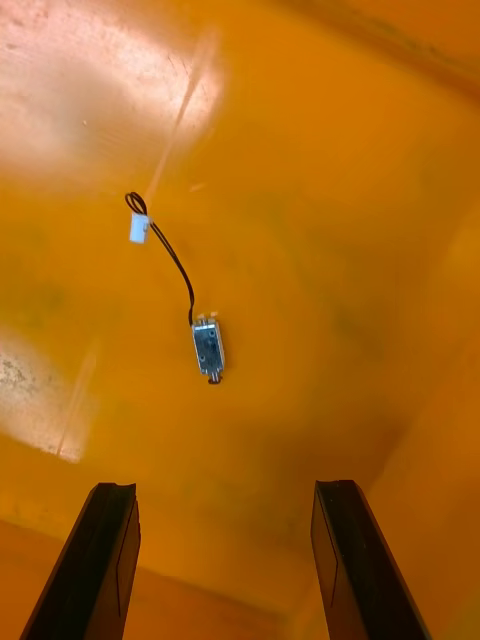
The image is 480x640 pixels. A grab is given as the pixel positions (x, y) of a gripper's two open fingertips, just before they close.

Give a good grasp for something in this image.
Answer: [[174, 355], [248, 343]]

